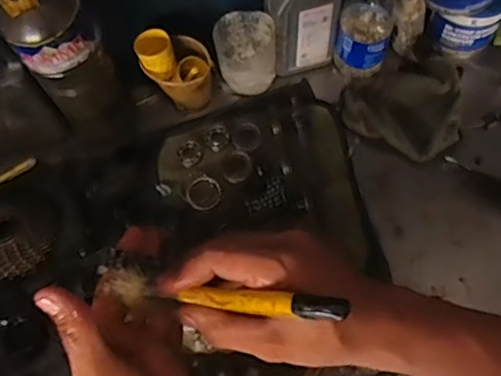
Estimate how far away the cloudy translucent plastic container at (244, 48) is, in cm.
68.8
